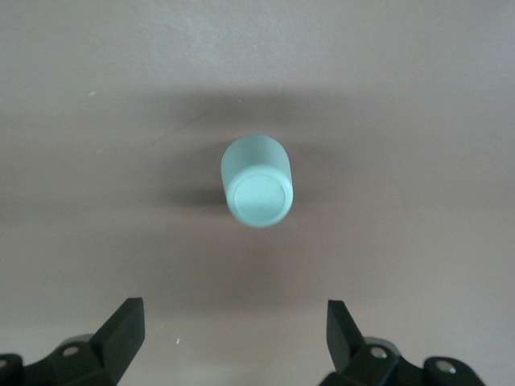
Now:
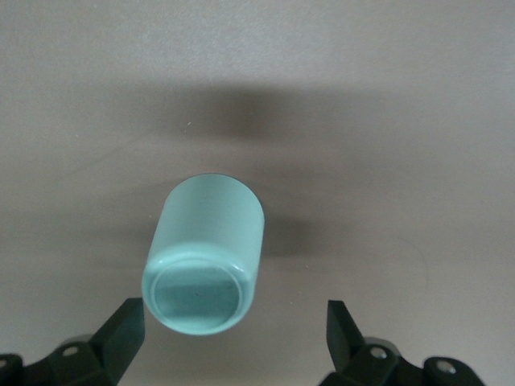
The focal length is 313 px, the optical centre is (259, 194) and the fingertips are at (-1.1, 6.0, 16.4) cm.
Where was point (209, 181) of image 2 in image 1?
[254, 138]
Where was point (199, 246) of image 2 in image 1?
[260, 168]
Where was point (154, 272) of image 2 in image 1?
[235, 186]
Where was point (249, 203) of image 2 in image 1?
[282, 152]
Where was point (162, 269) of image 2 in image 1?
[240, 184]
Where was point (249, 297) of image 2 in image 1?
[290, 199]
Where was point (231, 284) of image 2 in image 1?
[280, 189]
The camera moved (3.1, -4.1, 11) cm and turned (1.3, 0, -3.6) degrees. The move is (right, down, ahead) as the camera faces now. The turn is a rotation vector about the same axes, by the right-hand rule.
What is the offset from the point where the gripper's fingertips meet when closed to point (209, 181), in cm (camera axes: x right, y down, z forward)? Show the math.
Match in image 1: (254, 138)
Lens distortion: small
With the camera's turn undone = (254, 138) rotated by (-1.3, 0, 3.6) degrees = (257, 145)
Shift in x = 257 − 209 = 48 px
Pixels from centre = 257 − 259 = -2 px
Depth = (focal length × move right − pixels from centre × move ahead) / shift = (313 × 3.1 − (-2) × 11) / 48 = (970.3 − (-22)) / 48 = 992.3 / 48 = 20.7 cm
Right of the camera = (x − centre x) × depth / focal length = (209 − 259) × 20.7 / 313 = -3.3 cm
Down from the camera = (y − centre y) × depth / focal length = (181 − 194) × 20.7 / 313 = -0.9 cm
Offset = (right, down, depth) − fingertips = (-3.3, -0.9, 20.7) − (-1.1, 6.0, 16.4) = (-2.2, -6.9, 4.3) cm
Is that point where the fingertips would close? no
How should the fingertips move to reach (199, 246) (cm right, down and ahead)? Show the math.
Match in image 1: (260, 168)
Lens distortion: small
With the camera's turn undone = (260, 168) rotated by (-1.3, 0, 3.6) degrees = (261, 175)
Shift in y = 175 − 246 = -71 px
Pixels from centre = 175 − 194 = -19 px
Depth = (focal length × move down − pixels from centre × move ahead) / shift = (313 × (-4.1) − (-19) × 11) / (-71) = (-1283.3 − (-209)) / (-71) = -1074.3 / (-71) = 15.1 cm
Right of the camera = (x − centre x) × depth / focal length = (199 − 259) × 15.1 / 313 = -2.9 cm
Down from the camera = (y − centre y) × depth / focal length = (246 − 194) × 15.1 / 313 = 2.5 cm
Offset = (right, down, depth) − fingertips = (-2.9, 2.5, 15.1) − (-1.1, 6.0, 16.4) = (-1.8, -3.5, -1.3) cm
Is that point where the fingertips would close? no
